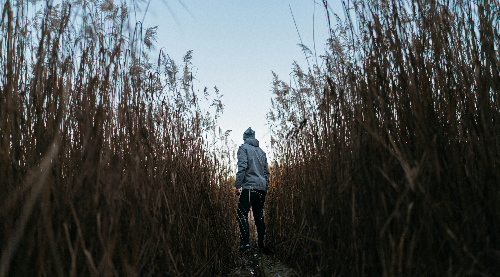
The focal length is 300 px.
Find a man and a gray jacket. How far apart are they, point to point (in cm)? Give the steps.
Man: pixel (251, 188), depth ≈ 426.7 cm
Gray jacket: pixel (252, 166), depth ≈ 436.1 cm
Difference in the image plane ≈ 30.6 cm
Depth difference = 436.1 - 426.7 = 9.4 cm
Total distance = √(difference in the image plane² + depth difference²) = √(30.6² + 9.4²) = 32.0 cm
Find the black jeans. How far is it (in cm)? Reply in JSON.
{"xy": [258, 214], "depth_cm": 440.6}
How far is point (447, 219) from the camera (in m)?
1.65
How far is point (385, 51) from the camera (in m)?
2.00
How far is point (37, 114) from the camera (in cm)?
195.5
